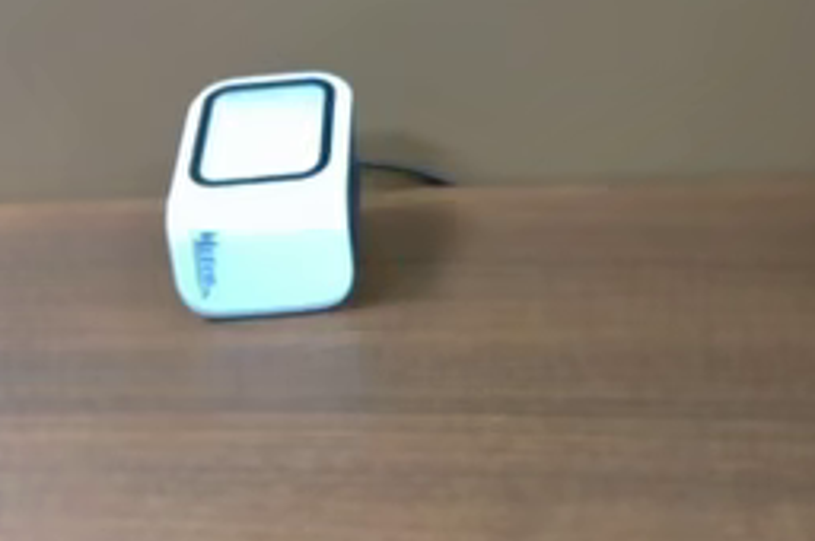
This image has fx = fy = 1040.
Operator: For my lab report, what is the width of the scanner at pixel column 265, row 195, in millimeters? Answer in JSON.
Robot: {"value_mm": 95}
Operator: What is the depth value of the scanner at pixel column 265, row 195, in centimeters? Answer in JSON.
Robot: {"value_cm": 50.5}
